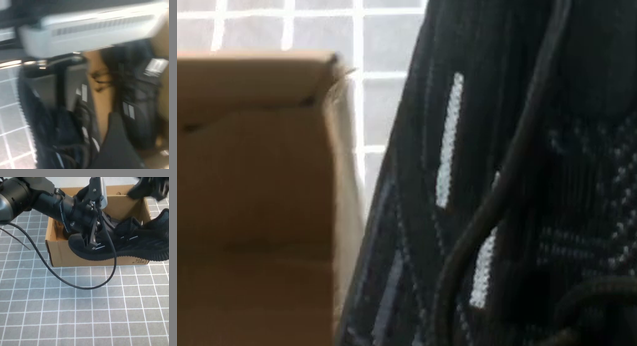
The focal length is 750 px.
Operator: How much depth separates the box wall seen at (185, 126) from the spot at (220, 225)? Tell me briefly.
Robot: Depth difference is 2.4 inches.
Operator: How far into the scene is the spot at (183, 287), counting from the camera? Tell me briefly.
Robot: Its depth is about 12.8 inches.
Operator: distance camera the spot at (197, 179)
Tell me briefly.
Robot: Depth: 11.2 inches.
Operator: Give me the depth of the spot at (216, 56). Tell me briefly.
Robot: That's 9.2 inches.
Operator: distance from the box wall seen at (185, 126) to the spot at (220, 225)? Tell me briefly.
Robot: Estimated: 2.8 inches.
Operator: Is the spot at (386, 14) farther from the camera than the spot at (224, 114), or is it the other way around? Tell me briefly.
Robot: That's the spot at (386, 14).
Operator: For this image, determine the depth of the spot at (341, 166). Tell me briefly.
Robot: Its depth is about 9.2 inches.
